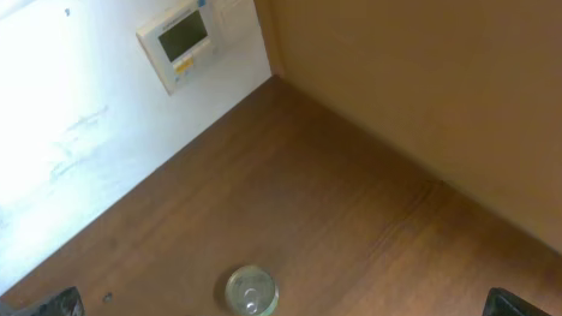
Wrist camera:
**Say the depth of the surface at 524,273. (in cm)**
Somewhere near 56.0 cm.

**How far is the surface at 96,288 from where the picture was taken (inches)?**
Approximately 25.2 in.

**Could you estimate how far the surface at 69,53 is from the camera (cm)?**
52.0 cm, roughly.

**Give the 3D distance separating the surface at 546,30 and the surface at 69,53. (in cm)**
The distance is about 56.1 cm.

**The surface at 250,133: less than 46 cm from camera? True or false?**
false

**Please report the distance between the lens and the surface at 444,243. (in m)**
Estimated at 0.601 m.

